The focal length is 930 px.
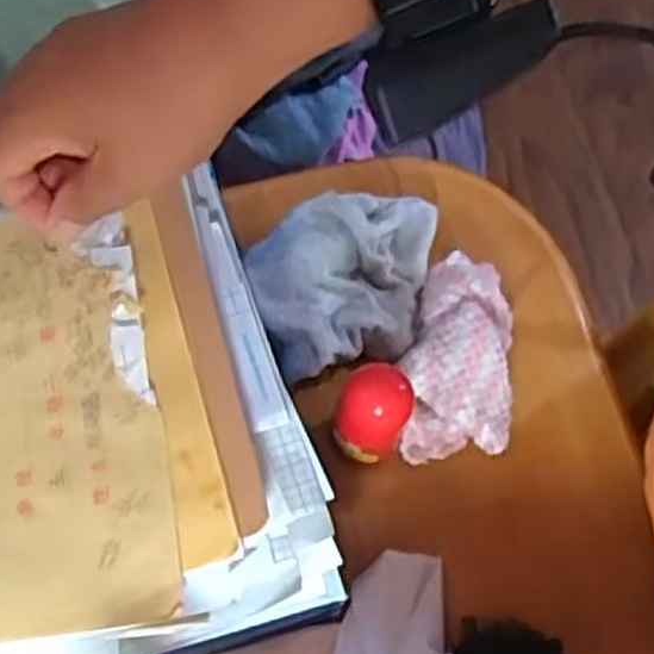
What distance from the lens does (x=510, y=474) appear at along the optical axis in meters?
0.522

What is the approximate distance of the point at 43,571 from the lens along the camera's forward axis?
0.380 m

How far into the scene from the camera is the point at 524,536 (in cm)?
51.8

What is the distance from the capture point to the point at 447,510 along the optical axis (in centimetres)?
51.6

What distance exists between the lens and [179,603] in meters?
0.381

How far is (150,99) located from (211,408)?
0.453 ft

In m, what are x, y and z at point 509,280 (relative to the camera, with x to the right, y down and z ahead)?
(0.110, -0.027, 0.584)

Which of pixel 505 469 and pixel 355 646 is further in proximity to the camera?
pixel 505 469

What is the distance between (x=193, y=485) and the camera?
39.8 centimetres

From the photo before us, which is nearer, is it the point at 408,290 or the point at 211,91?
the point at 211,91

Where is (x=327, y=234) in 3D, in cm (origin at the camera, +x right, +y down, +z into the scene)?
(-0.1, -5.1, 52.9)

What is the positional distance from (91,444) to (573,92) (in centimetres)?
113.3

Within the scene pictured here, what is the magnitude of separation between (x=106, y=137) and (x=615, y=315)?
1.074m

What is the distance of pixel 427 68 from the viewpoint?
35.2 centimetres

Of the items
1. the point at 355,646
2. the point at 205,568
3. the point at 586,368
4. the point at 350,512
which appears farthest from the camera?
the point at 586,368

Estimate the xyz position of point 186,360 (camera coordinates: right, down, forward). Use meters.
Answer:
(-0.065, 0.016, 0.424)

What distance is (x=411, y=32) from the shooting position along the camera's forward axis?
1.149 feet

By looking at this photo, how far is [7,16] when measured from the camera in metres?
0.619

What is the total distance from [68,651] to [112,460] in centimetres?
8.4

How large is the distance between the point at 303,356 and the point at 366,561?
11.6 cm

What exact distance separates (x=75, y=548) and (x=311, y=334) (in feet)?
0.599

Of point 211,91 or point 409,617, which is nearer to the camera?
point 211,91

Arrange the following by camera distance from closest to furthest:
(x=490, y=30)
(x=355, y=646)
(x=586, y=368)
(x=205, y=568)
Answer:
1. (x=490, y=30)
2. (x=205, y=568)
3. (x=355, y=646)
4. (x=586, y=368)
